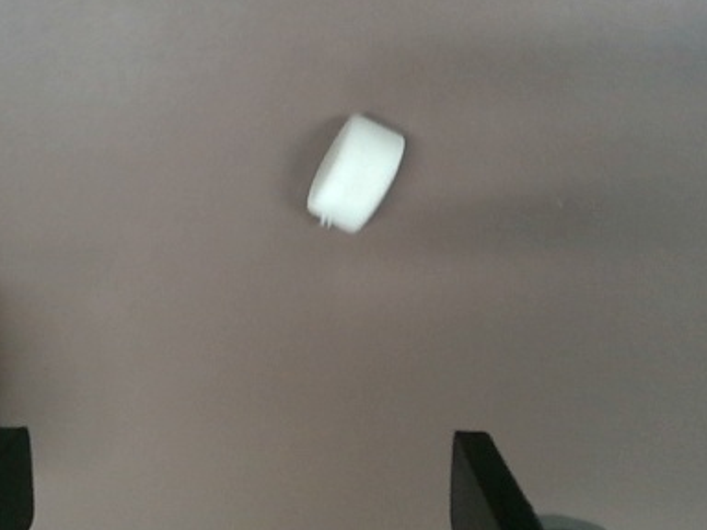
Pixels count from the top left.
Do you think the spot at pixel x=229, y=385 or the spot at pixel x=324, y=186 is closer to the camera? the spot at pixel x=324, y=186
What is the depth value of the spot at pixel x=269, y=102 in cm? 40.5 cm
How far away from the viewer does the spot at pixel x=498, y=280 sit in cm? 44.9 cm
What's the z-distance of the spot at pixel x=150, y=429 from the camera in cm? 46.4 cm
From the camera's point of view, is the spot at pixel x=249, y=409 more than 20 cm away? yep
